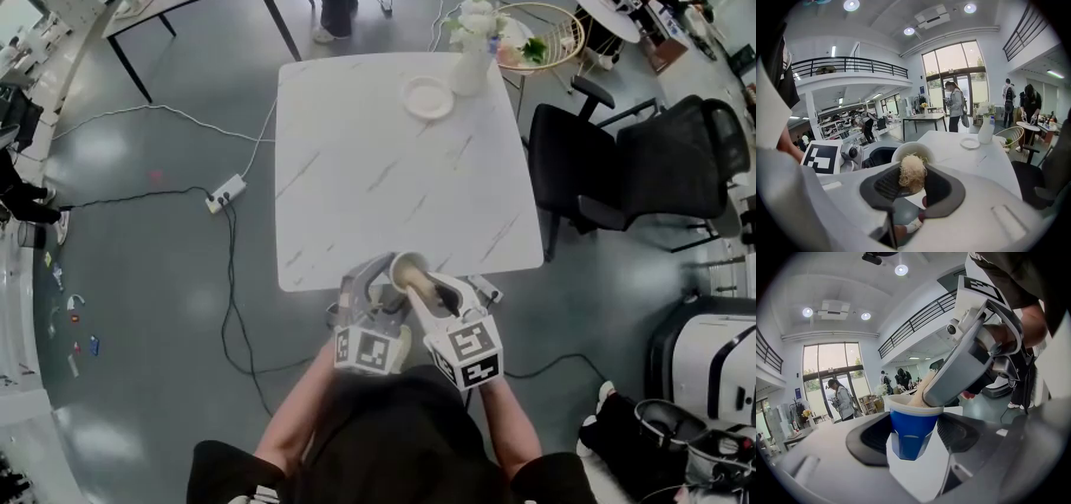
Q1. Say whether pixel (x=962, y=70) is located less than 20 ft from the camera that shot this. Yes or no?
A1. yes

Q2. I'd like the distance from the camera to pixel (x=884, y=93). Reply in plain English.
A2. Estimated at 19.0 ft.

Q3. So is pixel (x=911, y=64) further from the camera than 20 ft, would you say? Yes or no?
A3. no

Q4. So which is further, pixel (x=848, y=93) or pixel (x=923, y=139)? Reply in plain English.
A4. Pixel (x=848, y=93) sits farther back.

